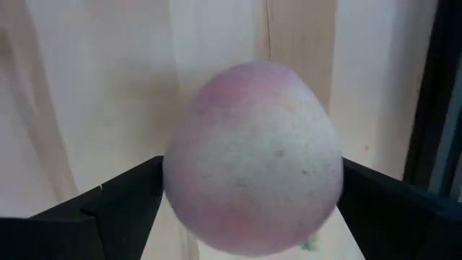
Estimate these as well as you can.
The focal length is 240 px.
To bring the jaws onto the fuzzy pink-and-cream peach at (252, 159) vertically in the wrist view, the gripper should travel 2.0 centimeters up.
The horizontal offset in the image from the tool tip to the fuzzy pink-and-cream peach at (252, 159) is 0.3 centimeters left.
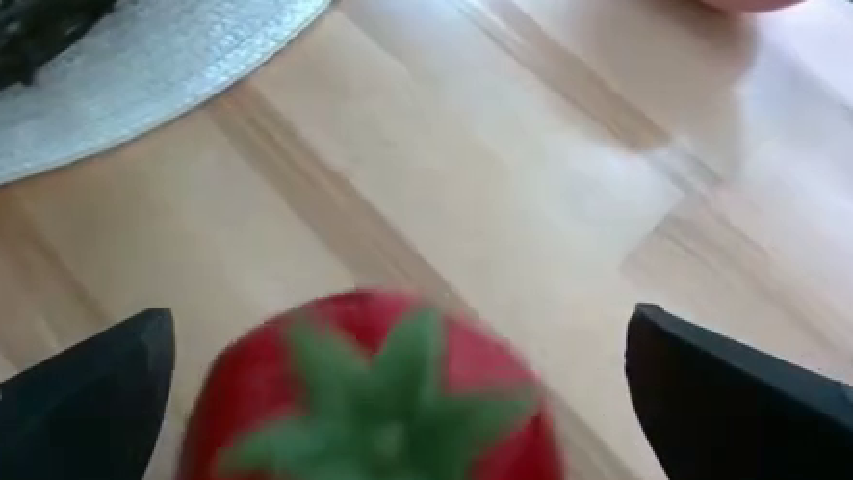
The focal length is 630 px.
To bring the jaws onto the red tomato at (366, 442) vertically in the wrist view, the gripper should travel 1.6 centimeters down.
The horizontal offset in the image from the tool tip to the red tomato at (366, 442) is 0.8 centimeters left.
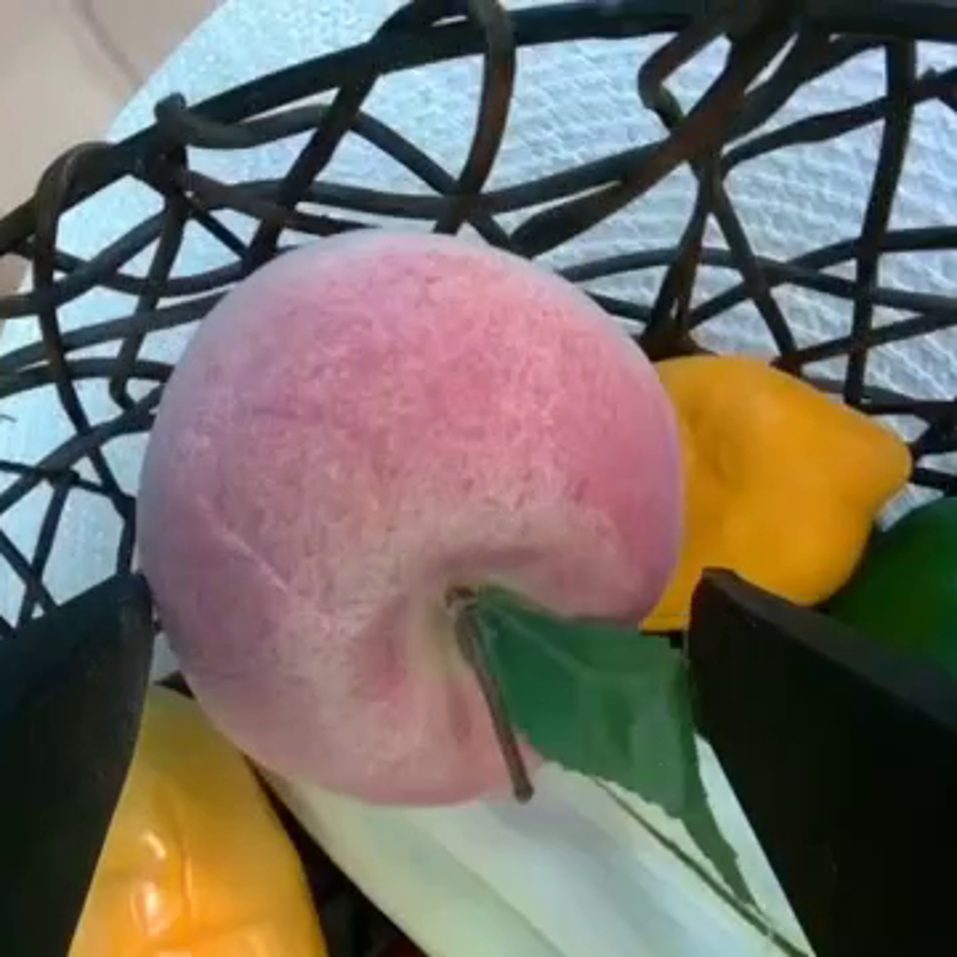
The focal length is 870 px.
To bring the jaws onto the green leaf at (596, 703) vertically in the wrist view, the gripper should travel 0.2 centimeters down.
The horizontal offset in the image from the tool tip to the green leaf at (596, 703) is 1.6 centimeters right.
